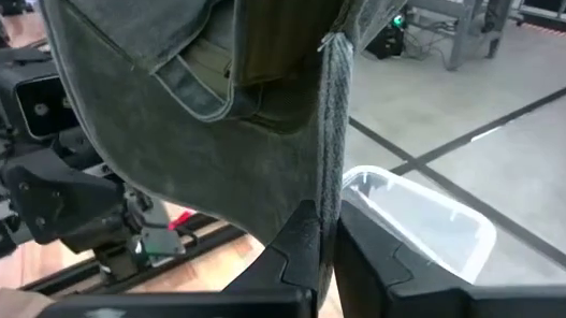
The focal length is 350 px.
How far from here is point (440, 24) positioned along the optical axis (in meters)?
3.349

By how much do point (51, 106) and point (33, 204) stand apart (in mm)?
60

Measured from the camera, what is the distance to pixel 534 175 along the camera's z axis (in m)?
1.961

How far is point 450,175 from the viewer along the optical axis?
78.88 inches

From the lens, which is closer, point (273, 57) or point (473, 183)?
point (273, 57)

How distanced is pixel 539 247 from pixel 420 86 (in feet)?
5.547

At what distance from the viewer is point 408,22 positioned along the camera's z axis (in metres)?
3.491

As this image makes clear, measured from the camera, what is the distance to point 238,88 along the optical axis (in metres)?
0.150

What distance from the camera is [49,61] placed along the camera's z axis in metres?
0.241

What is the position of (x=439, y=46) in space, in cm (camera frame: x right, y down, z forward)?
(156.2, -111.6, 340.0)

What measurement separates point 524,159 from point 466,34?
1430 mm

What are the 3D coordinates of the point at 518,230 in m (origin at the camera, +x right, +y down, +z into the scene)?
(1.160, 0.352, 1.654)

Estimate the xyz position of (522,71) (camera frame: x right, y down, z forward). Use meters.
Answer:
(2.170, -0.793, 3.047)

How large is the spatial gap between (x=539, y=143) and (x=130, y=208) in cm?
256.6

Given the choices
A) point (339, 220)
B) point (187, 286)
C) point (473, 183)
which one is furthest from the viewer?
point (473, 183)

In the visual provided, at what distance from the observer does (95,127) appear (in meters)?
0.176

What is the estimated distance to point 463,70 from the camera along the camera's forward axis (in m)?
3.131

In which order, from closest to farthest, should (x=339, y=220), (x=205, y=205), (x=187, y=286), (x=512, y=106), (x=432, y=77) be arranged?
(x=339, y=220) < (x=205, y=205) < (x=187, y=286) < (x=512, y=106) < (x=432, y=77)

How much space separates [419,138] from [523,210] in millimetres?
772

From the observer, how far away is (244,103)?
154 millimetres

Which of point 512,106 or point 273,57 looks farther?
point 512,106

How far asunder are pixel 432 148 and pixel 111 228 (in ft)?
6.994

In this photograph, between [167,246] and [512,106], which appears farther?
[512,106]
